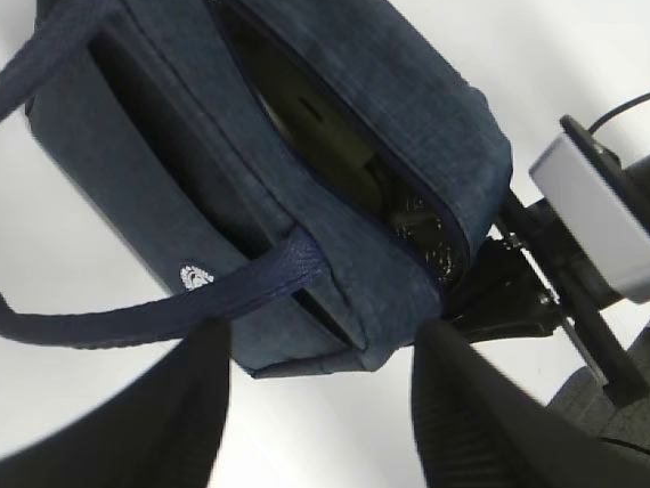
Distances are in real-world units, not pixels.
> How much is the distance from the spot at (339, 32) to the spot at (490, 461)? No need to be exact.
0.17 m
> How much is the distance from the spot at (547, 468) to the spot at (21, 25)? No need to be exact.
0.44 m
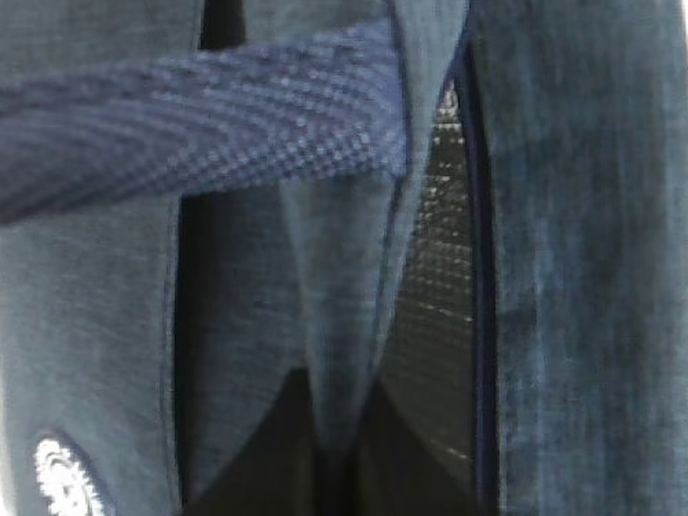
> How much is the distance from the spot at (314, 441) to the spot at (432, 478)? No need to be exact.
0.02 m
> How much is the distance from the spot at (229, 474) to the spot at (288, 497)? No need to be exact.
0.01 m
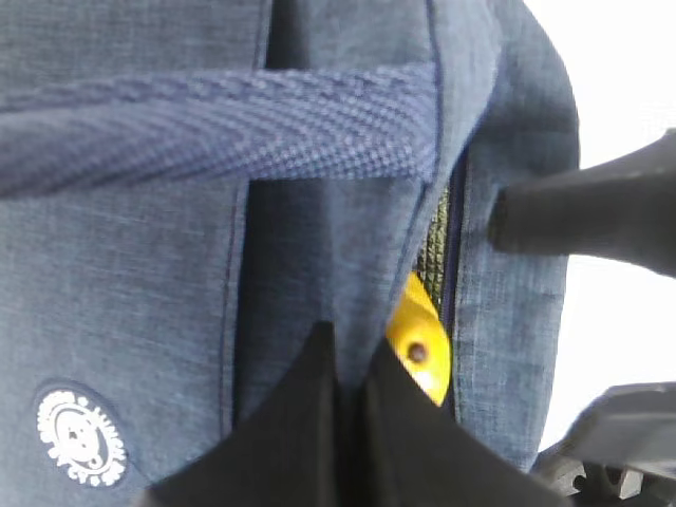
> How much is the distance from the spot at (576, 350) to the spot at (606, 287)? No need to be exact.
0.06 m
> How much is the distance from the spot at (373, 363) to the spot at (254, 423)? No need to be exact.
0.03 m
